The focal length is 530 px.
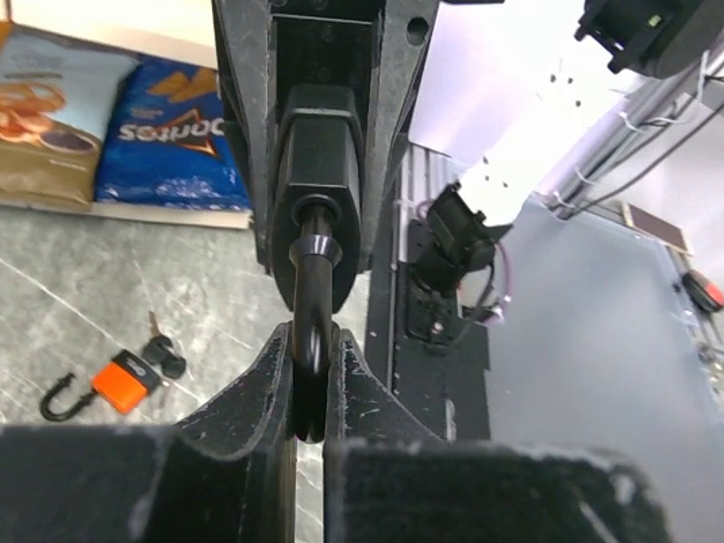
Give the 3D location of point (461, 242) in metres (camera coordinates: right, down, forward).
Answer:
(0.109, -0.032, 0.588)

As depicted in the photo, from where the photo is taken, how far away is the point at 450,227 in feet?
1.95

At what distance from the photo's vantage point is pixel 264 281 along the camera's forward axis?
1.967 feet

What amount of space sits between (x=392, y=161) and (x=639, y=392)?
677 mm

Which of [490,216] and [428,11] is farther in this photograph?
[490,216]

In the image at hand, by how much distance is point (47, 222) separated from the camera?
21.28 inches

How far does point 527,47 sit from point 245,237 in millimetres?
485

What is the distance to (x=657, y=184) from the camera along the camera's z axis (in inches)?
40.42

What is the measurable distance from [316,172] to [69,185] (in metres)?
0.47

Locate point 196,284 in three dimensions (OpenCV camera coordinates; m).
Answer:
(-0.178, 0.014, 0.563)

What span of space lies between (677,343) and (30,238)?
88.8cm

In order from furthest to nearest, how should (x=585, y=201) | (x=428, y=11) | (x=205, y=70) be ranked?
(x=585, y=201) → (x=205, y=70) → (x=428, y=11)

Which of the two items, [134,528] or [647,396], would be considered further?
[647,396]

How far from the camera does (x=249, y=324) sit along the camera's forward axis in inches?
21.98

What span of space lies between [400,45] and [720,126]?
983mm

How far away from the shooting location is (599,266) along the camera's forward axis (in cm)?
87.5

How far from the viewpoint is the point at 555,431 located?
62.2cm

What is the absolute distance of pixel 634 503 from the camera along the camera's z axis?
0.03 meters

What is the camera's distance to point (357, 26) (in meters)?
0.19

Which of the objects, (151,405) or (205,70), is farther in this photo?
(205,70)

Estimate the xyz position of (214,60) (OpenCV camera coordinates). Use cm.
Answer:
(-12.6, -18.0, 44.5)

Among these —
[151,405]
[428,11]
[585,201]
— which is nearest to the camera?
[428,11]

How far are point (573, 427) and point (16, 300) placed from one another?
0.62 meters
